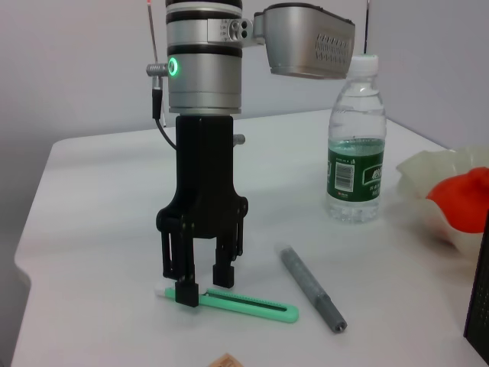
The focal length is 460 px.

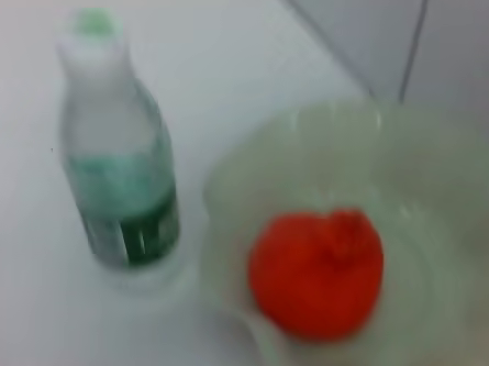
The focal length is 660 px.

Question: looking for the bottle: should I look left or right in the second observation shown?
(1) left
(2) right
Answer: 1

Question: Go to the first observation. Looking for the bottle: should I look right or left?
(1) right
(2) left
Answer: 1

